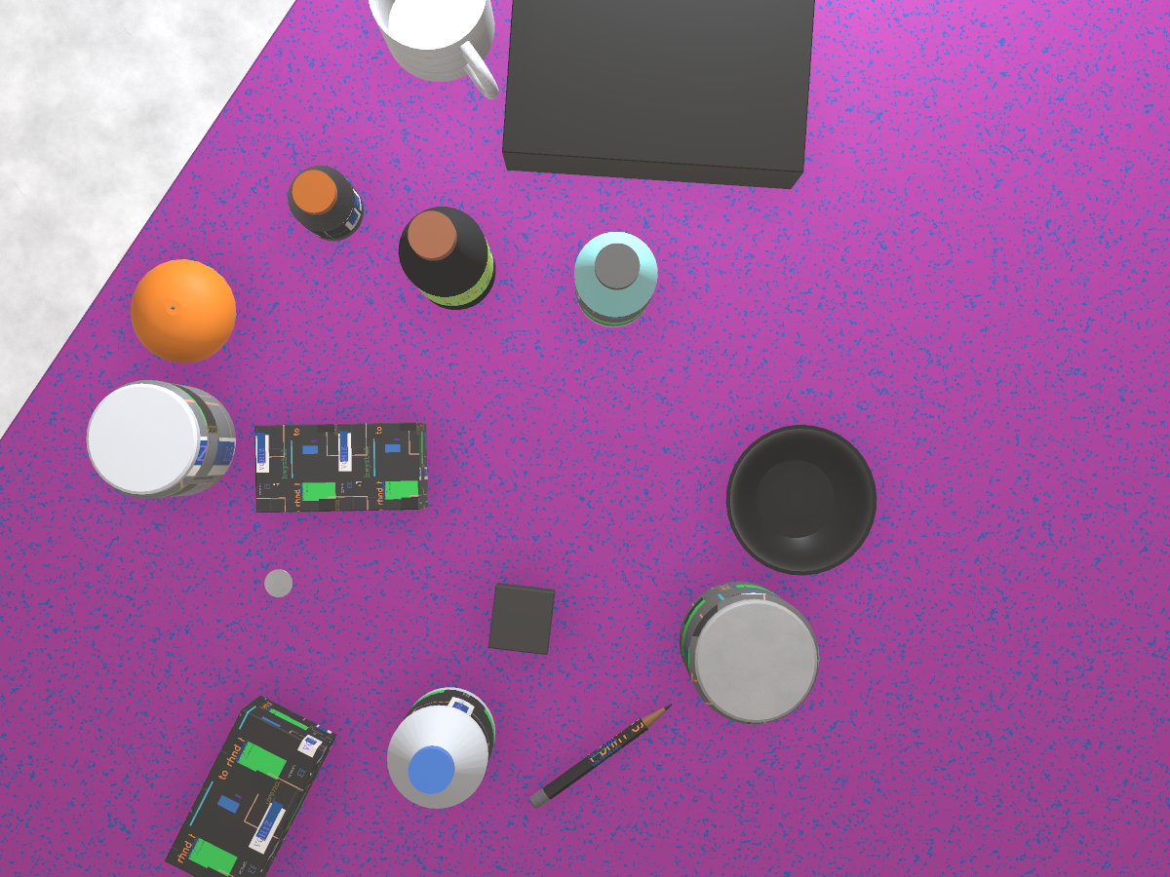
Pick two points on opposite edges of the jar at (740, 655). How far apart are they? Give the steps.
Physical span ~ 8.6 cm
Edges: (692, 680), (807, 622)
Apparent span = sqrt((807 - 692)**2 + (680 - 622)**2) = 129 px
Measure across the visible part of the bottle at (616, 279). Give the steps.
Physical span ~ 5.6 cm
Edges: (574, 279), (656, 279)
Apparent span = 656 - 574 = 82 px
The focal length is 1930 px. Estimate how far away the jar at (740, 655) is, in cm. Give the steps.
Depth = focal length * physical span / apparent span = 1930 * 8.6 / 129 = 128.7 cm
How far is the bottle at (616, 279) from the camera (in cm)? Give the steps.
Depth = focal length * physical span / apparent span = 1930 * 5.6 / 82 = 131.8 cm
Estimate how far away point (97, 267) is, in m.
2.149
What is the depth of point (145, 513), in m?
1.447
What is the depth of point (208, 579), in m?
1.446
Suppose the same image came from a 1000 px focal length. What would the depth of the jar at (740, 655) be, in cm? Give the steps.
Depth = focal length * physical span / apparent span = 1000 * 8.6 / 129 = 66.7 cm
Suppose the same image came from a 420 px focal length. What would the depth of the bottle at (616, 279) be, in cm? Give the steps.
Depth = focal length * physical span / apparent span = 420 * 5.6 / 82 = 28.7 cm
